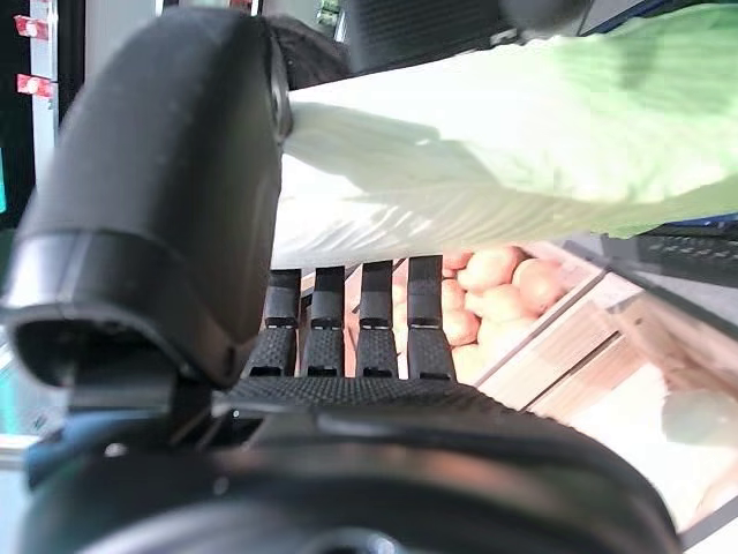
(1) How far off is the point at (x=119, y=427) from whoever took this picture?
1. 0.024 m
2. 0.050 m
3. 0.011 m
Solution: 2
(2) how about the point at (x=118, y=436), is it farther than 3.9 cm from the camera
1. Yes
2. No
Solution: 1
